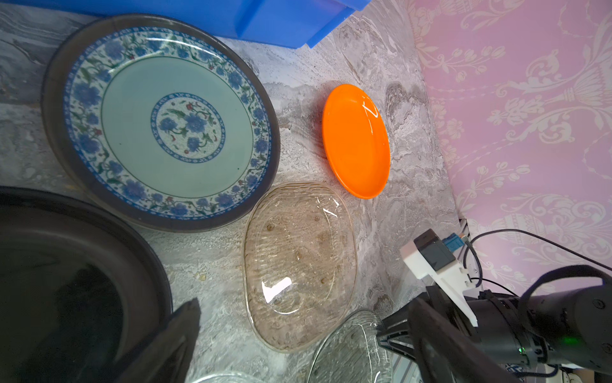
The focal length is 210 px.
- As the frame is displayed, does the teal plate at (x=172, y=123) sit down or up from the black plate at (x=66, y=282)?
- Up.
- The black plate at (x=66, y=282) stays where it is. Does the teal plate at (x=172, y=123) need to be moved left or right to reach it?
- Left.
